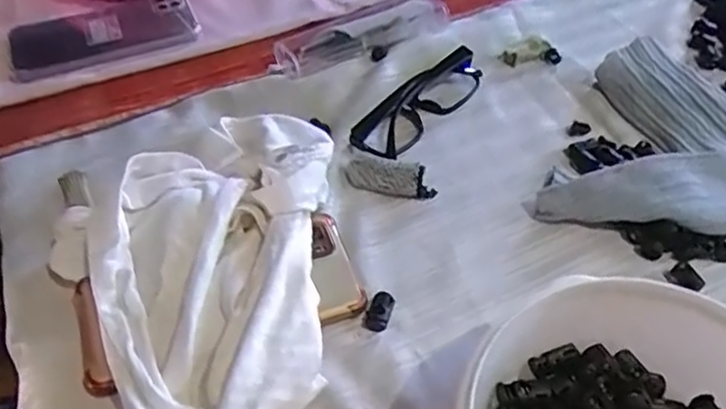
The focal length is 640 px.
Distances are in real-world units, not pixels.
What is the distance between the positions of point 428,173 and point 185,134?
0.662ft

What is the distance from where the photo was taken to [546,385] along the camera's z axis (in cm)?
34.1

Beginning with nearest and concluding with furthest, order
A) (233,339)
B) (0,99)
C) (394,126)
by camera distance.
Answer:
(233,339) → (394,126) → (0,99)

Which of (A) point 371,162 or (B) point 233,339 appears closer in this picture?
(B) point 233,339

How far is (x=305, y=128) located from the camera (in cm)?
47.6

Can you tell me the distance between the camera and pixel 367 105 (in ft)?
1.641

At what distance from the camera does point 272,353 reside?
349 millimetres

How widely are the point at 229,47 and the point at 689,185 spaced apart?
0.435 metres

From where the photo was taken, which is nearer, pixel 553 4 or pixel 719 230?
pixel 719 230

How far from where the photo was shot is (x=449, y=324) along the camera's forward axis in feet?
1.299

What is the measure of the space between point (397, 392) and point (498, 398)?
0.057m

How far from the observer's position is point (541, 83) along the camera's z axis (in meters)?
0.549

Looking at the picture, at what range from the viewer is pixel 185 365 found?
36.8cm

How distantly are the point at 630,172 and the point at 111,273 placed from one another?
339 millimetres

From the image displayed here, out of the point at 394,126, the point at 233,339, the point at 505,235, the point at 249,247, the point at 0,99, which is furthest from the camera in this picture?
the point at 0,99

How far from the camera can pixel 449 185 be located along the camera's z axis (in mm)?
475

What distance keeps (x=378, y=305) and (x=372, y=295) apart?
1.2 centimetres

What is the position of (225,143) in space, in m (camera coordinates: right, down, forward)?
(-0.102, -0.045, 0.476)

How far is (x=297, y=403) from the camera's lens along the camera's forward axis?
34.7cm

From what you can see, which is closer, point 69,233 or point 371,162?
point 69,233

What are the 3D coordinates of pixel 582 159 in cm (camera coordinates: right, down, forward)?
(16.2, -3.3, 47.5)

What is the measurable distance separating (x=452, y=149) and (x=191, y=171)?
0.200 metres

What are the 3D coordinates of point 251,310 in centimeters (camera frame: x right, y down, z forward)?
(-6.4, 6.0, 36.6)
